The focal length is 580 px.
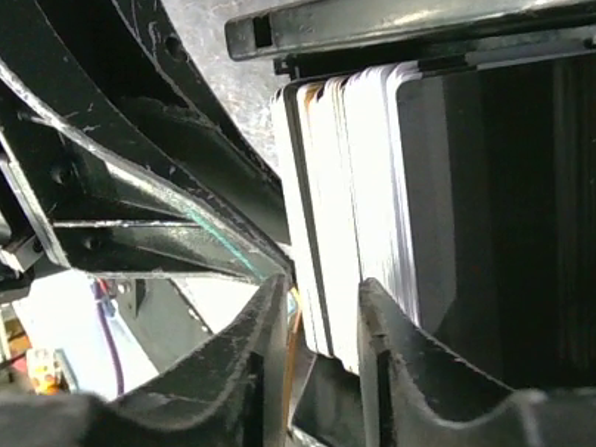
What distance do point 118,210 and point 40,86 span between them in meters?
0.05

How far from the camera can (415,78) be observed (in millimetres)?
118

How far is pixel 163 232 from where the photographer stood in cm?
19.8

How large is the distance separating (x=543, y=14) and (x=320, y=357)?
13.4 centimetres

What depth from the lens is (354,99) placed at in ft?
0.44

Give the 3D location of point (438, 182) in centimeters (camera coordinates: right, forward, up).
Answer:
(3.1, 12.6, 0.9)

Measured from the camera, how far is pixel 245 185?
0.20 metres

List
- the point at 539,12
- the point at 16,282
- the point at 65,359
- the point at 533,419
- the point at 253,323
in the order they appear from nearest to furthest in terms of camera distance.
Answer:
the point at 533,419 < the point at 539,12 < the point at 253,323 < the point at 16,282 < the point at 65,359

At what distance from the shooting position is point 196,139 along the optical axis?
19.6 centimetres

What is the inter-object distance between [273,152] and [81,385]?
2.142 feet

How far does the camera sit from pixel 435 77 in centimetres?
11.7

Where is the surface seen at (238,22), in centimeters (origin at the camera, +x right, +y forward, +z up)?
(-1.4, 13.3, 4.6)

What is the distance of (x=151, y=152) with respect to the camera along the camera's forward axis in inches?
6.90

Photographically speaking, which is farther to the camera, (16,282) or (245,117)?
(16,282)

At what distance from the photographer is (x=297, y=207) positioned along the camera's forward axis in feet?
0.55

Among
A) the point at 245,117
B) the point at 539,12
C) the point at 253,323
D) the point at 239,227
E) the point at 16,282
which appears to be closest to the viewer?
the point at 539,12

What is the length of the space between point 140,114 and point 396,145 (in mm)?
108

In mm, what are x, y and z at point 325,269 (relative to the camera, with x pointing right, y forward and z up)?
(8, 167, -13)

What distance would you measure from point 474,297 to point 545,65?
53mm

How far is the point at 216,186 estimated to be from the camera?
0.672 ft

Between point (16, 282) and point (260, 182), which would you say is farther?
point (16, 282)

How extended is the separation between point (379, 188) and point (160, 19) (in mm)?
103

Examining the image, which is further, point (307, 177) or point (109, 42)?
point (109, 42)
